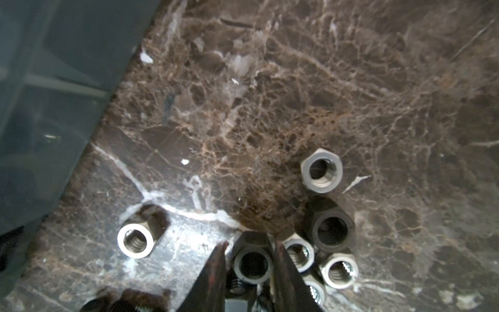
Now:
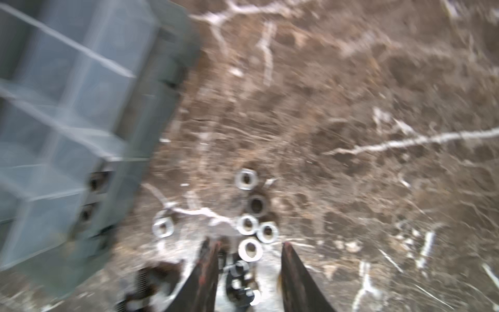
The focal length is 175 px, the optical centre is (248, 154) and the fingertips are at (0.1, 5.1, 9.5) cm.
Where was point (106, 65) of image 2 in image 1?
out of view
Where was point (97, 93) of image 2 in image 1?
out of view
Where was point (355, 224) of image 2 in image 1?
[482, 270]
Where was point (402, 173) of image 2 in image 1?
out of view
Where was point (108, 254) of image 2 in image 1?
[22, 272]
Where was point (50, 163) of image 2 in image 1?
out of view
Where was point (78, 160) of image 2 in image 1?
out of view
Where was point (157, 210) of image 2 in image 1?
[128, 202]
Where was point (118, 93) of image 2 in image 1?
out of view
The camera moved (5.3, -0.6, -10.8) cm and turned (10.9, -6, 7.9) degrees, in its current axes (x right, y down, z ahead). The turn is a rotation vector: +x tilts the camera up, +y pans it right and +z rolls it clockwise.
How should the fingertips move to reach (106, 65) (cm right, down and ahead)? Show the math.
Match in image 1: out of view, so can't triangulate
Depth ≈ 17.8 cm
Right of the camera ≈ -14.5 cm
Down from the camera ≈ -8.5 cm
From the fingertips = (right, down, depth) − fingertips = (-14.5, -8.5, 17.8) − (0.1, 5.1, 9.5) = (-14.6, -13.6, 8.3) cm
Between the fingers? no
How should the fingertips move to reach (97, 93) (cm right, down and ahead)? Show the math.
Match in image 1: out of view, so can't triangulate
Depth ≈ 18.2 cm
Right of the camera ≈ -15.8 cm
Down from the camera ≈ -6.0 cm
From the fingertips = (right, down, depth) − fingertips = (-15.8, -6.0, 18.2) − (0.1, 5.1, 9.5) = (-15.9, -11.1, 8.7) cm
Between the fingers? no
